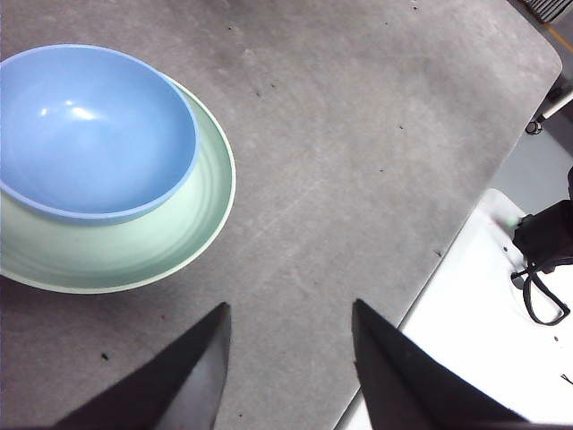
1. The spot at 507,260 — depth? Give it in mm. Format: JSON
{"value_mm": 467}
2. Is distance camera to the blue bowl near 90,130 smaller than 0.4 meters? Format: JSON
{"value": true}
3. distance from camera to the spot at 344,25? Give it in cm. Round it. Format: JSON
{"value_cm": 54}
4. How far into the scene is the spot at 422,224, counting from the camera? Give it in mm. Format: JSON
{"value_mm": 436}
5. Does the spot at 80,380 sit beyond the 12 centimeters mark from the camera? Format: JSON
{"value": true}
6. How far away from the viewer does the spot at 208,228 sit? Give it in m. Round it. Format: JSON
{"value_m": 0.29}
